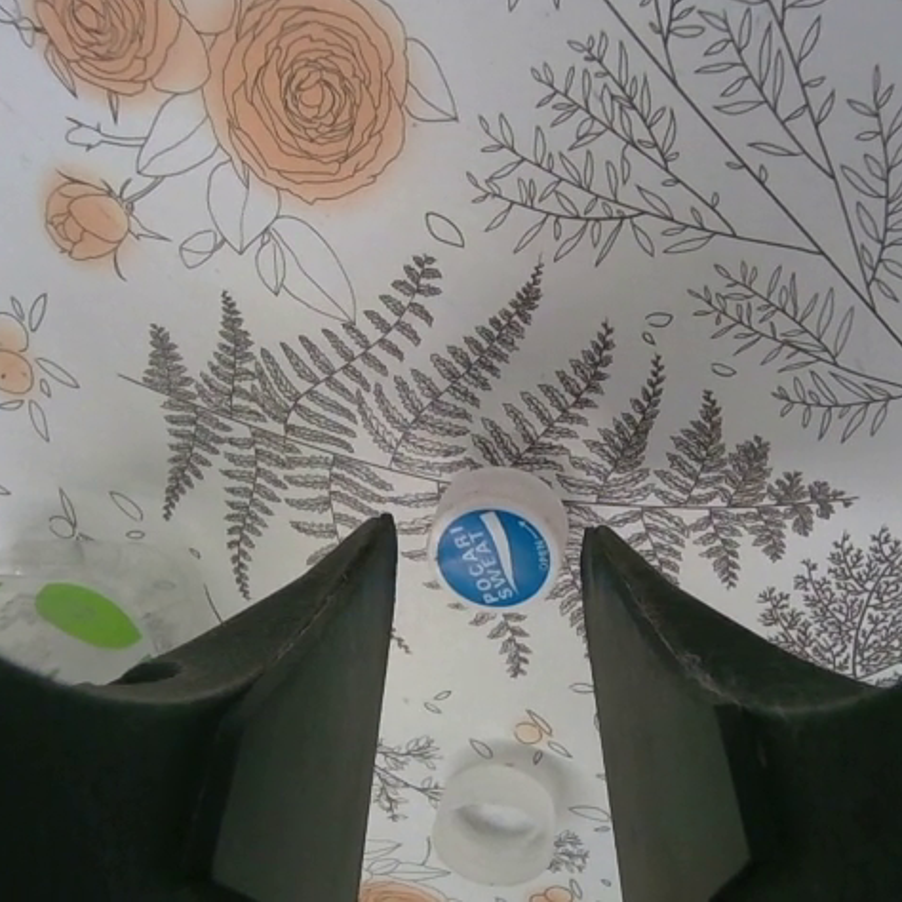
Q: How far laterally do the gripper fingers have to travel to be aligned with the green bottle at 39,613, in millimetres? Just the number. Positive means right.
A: -94
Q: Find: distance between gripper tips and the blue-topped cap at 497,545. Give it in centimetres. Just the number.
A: 0.3
